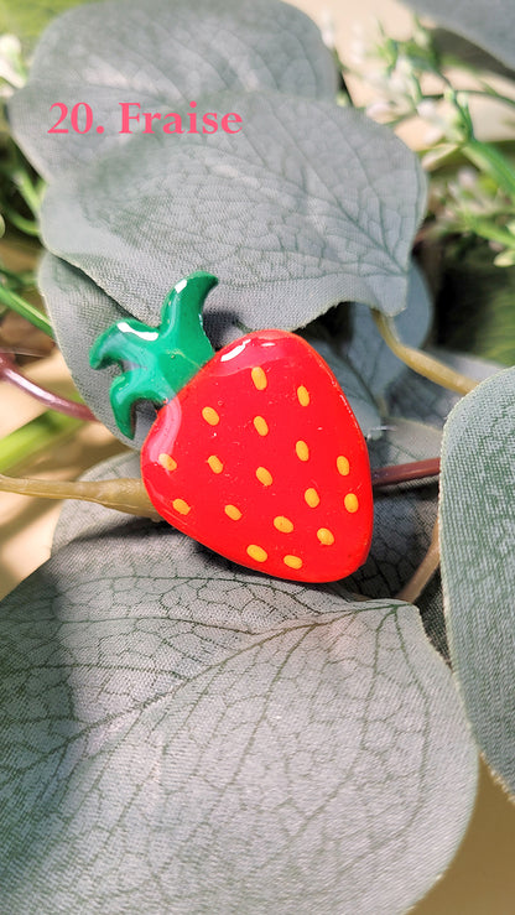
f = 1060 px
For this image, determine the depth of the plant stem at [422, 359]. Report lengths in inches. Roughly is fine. Roughly 5 in from the viewpoint.
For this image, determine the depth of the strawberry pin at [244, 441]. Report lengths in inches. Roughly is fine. Roughly 4 in from the viewpoint.
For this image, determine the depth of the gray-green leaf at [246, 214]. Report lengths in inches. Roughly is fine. Roughly 5 in from the viewpoint.
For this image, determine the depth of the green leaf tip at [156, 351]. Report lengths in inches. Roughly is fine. Roughly 4 in from the viewpoint.
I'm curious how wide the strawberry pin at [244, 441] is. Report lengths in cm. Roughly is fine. 2 cm or so.
